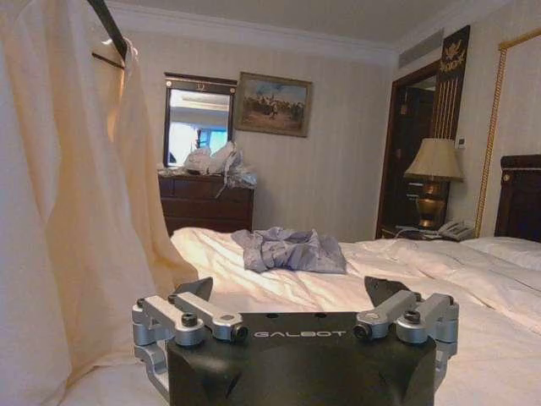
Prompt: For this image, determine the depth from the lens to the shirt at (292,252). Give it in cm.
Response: 125

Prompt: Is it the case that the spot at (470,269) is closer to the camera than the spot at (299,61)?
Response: yes

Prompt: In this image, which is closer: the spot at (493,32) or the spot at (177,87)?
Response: spot at (493,32)

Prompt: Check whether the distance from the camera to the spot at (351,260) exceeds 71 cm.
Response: yes

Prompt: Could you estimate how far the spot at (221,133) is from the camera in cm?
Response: 359

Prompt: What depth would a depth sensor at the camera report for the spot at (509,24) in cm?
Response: 233

